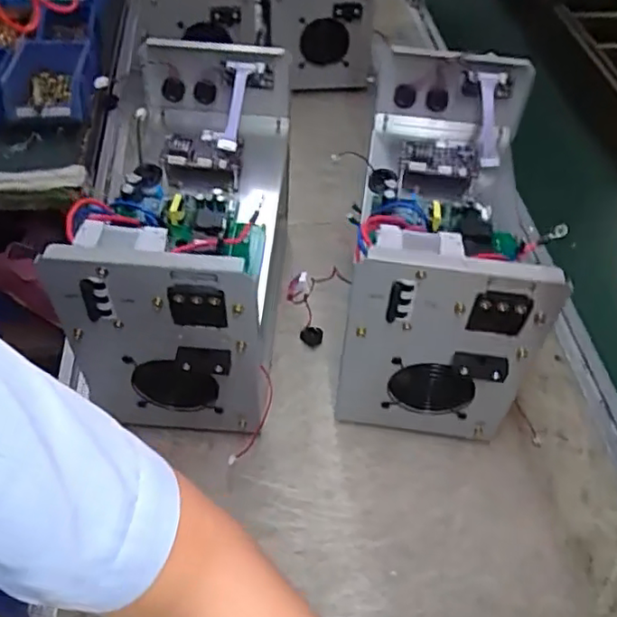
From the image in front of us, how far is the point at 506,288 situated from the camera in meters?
0.508

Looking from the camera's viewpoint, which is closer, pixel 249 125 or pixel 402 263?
pixel 402 263

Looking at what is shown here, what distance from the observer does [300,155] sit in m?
1.035

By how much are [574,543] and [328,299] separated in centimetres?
41.1

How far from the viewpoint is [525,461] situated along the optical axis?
2.278 feet

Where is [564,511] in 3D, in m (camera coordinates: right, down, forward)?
(0.274, 0.218, 0.654)

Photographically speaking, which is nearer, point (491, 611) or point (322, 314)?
point (491, 611)

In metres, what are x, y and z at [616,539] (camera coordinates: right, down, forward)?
(0.322, 0.242, 0.639)

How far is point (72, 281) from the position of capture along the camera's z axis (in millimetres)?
512

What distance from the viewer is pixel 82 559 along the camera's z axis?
9.22 inches

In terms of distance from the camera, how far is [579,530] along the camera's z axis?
0.643 metres

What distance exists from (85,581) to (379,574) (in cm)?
44.6

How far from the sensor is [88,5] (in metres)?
1.212

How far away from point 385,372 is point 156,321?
0.766ft

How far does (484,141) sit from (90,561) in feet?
2.354

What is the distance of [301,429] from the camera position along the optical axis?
0.716 meters

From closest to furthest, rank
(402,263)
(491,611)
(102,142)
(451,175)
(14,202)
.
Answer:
(402,263) < (491,611) < (451,175) < (14,202) < (102,142)

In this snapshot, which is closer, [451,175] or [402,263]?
[402,263]

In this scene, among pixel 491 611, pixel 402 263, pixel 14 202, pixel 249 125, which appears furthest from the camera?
pixel 14 202

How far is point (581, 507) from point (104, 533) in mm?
574

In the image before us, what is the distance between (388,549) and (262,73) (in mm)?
557

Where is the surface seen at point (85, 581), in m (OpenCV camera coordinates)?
(-0.086, 0.105, 0.235)

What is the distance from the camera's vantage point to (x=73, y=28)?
1.182 meters
